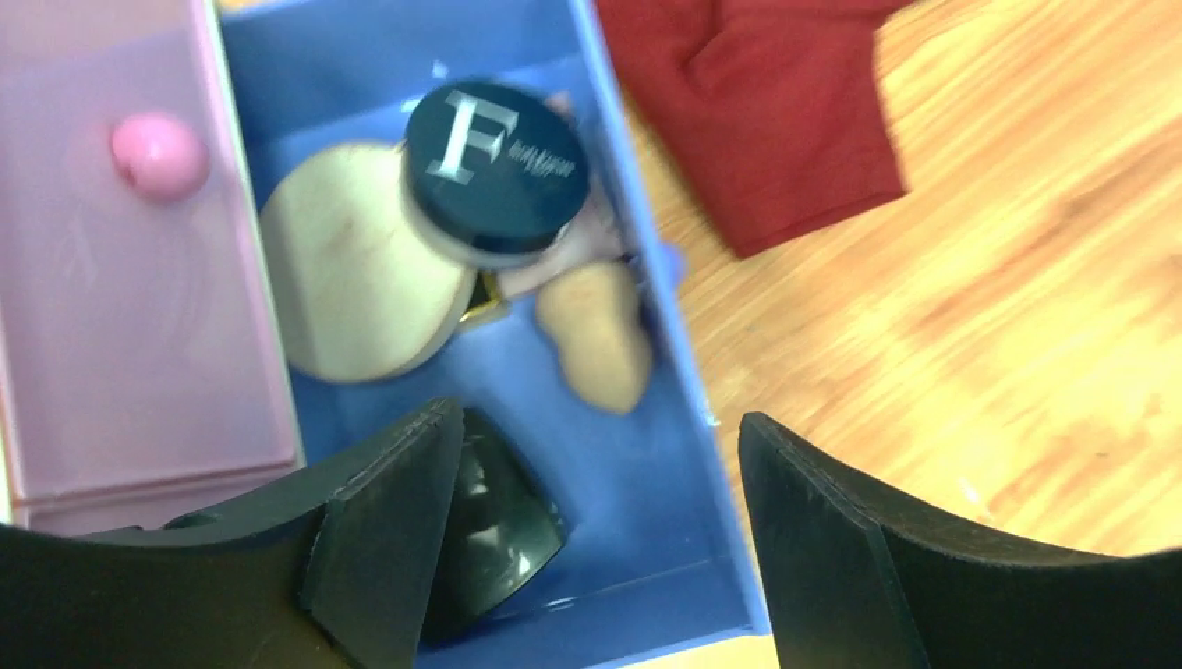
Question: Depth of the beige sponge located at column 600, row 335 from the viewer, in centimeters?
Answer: 21.1 centimeters

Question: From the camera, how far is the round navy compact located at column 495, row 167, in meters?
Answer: 0.199 meters

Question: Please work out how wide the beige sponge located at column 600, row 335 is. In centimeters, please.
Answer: 3.1 centimeters

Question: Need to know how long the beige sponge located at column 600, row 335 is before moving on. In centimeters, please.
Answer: 5.3 centimeters

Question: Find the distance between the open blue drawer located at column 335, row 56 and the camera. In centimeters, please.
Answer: 21.6 centimeters

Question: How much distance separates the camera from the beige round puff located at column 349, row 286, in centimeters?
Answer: 21.6 centimeters

